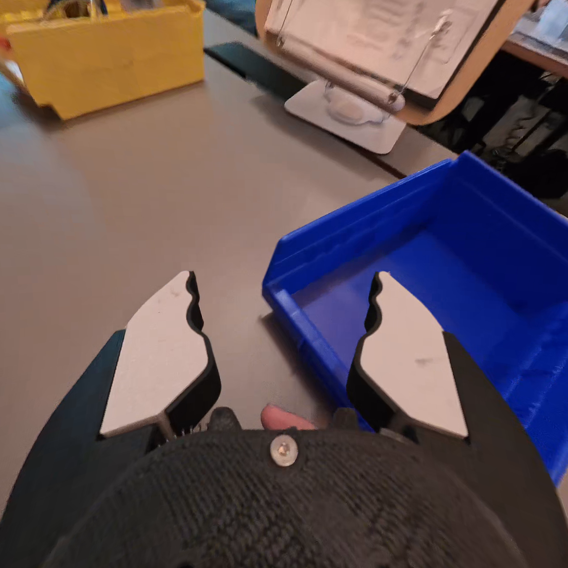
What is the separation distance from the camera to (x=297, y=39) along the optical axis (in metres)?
0.350

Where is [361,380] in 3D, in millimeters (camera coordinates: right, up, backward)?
(23, -29, -70)

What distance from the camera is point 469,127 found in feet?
5.039

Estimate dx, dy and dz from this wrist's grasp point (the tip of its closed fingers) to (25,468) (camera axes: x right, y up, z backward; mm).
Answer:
(-55, -47, 94)

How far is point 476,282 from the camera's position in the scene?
12.76 inches

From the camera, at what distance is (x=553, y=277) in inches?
10.69

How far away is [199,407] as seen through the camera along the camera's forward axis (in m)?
0.070

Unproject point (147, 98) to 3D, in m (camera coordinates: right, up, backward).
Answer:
(-0.238, 0.322, -0.415)

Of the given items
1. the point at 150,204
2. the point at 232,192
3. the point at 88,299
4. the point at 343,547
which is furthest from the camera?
the point at 232,192

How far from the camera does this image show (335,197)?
14.43 inches

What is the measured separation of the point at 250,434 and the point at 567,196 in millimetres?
2846

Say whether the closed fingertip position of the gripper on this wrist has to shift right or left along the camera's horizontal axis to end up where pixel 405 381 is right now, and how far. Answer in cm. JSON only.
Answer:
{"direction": "right", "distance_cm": 3.5}

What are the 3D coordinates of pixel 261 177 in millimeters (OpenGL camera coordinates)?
(-34, 163, -364)

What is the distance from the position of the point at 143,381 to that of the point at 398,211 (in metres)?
0.303

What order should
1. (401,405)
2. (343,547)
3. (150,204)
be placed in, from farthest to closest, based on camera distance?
1. (150,204)
2. (401,405)
3. (343,547)

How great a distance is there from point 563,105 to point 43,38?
173.9 cm

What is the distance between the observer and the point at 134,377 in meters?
0.069

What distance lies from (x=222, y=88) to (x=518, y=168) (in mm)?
1883

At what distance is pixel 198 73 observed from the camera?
454 millimetres

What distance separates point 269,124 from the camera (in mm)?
433

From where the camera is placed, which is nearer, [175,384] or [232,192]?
[175,384]

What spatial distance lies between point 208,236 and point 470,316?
34.1 cm

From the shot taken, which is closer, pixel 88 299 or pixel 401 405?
pixel 401 405

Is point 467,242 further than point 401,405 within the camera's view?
Yes

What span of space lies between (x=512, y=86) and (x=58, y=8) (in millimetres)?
1693

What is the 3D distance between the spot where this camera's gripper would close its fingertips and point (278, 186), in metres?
0.255

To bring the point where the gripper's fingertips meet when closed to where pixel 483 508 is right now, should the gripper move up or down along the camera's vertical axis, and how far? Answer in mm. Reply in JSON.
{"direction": "down", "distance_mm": 50}
